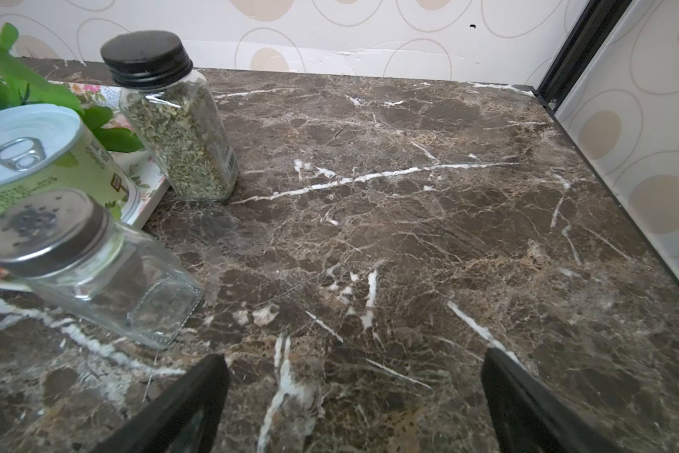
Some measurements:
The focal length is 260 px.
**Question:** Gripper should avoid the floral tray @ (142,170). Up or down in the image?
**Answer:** down

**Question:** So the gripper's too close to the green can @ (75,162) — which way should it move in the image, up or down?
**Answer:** down

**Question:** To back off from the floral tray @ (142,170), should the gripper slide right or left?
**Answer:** right

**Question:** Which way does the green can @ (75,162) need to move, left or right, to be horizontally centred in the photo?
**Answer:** right

